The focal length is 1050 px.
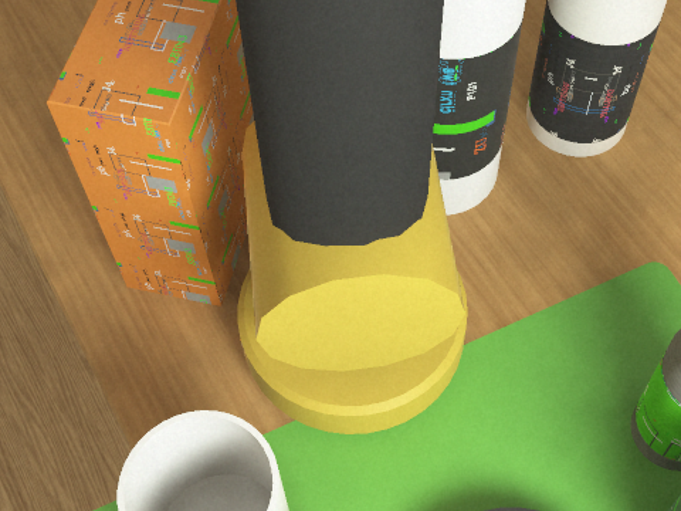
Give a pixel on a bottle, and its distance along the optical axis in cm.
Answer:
(599, 27), 57.6 cm

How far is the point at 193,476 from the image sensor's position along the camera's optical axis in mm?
569

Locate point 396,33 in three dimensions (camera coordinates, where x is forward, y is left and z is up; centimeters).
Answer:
(35.2, -1.9, 7.5)

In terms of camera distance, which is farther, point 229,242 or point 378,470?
point 229,242

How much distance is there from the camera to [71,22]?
2.472 ft

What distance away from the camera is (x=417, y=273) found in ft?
1.521

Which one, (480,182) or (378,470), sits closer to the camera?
(378,470)

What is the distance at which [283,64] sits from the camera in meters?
0.367

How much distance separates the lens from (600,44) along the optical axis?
587 millimetres

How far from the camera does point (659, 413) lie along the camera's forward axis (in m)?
0.536

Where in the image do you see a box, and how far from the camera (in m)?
(162, 127), 0.483 m

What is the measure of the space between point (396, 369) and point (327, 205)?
164 millimetres

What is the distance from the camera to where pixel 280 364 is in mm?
577

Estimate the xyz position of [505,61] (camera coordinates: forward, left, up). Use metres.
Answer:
(0.553, -0.088, 0.103)

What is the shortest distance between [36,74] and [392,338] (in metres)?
0.359

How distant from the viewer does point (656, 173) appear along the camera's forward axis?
2.206 feet

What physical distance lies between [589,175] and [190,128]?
0.934 ft

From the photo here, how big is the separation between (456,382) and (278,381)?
0.344ft
